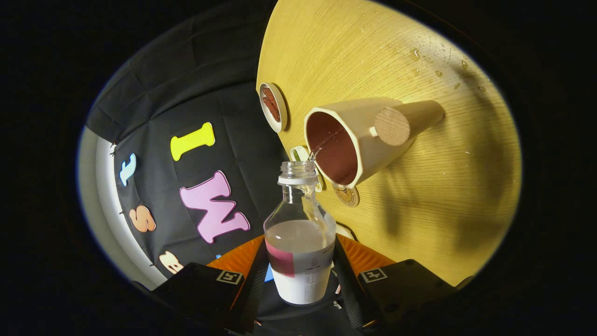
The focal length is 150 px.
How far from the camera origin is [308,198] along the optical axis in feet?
0.389

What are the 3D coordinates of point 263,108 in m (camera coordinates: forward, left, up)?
(0.573, 0.163, 0.319)

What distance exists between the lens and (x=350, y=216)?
367 mm

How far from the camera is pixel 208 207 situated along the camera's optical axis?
25.39 inches

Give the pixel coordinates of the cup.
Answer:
[350,140]

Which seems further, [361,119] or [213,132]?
[213,132]

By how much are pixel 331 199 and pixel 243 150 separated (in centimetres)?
53.4

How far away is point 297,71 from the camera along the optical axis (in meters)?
0.294

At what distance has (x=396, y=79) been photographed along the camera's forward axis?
12.2 centimetres

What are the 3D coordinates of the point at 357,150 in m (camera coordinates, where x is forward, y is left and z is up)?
(0.094, -0.036, 0.018)

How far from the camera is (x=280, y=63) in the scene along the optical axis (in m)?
0.341

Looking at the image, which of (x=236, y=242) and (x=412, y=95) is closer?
(x=412, y=95)

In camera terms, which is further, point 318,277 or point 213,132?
point 213,132

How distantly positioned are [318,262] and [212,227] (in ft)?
2.431

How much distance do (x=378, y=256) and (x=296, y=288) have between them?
3.26 inches

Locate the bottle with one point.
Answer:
(299, 233)

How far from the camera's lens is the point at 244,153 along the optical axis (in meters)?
0.729

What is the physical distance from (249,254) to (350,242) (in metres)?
0.089

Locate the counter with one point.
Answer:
(443,196)

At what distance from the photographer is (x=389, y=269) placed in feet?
0.212
